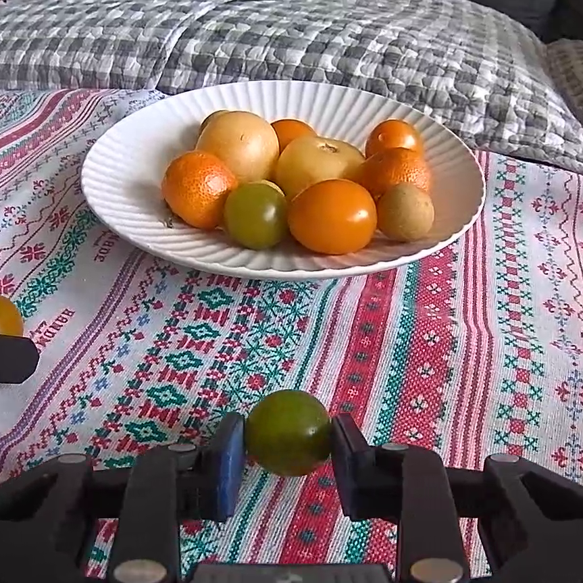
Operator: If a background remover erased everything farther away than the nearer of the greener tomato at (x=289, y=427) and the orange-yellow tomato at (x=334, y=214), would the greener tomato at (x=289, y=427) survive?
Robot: yes
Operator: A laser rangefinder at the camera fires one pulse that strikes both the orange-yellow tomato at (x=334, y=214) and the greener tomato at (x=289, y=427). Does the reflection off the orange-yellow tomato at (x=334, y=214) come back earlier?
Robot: no
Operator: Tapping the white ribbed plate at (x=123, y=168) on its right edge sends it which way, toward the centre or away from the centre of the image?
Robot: away from the centre
